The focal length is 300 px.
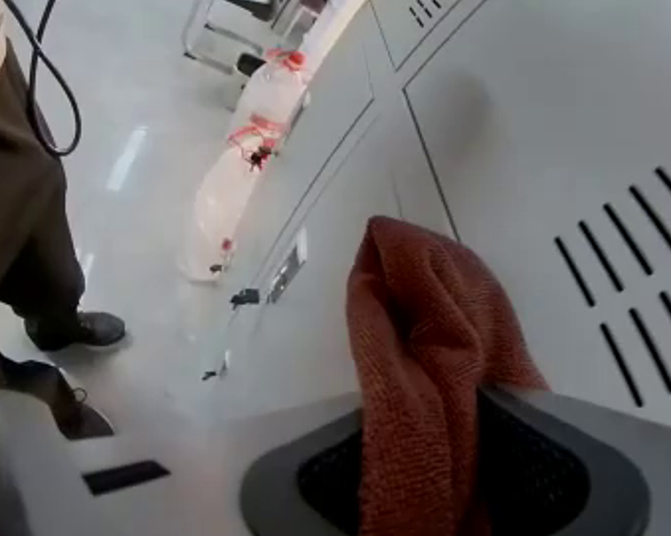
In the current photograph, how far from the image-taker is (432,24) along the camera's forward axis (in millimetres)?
192

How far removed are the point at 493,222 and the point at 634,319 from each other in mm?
71

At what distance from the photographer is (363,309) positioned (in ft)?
0.370

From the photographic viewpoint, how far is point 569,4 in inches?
3.33

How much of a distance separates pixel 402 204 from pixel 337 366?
0.128 m

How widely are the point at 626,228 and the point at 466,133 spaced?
101mm

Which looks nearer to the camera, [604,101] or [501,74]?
[604,101]

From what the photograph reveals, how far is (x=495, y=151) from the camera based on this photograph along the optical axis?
0.121 meters

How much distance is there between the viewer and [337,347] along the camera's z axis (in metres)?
0.231

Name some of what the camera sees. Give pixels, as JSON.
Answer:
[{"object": "dark red cloth", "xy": [420, 459]}]

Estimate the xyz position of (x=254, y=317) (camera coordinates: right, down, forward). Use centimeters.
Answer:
(-12.5, 7.5, 48.4)

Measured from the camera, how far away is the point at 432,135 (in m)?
0.167

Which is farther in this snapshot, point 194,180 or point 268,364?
point 194,180

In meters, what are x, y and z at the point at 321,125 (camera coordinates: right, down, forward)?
(-0.026, -0.179, 0.371)

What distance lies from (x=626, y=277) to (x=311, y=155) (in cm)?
36.7

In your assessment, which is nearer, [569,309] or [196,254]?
[569,309]

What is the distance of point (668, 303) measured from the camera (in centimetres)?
5.2

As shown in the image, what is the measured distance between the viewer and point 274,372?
36.1cm
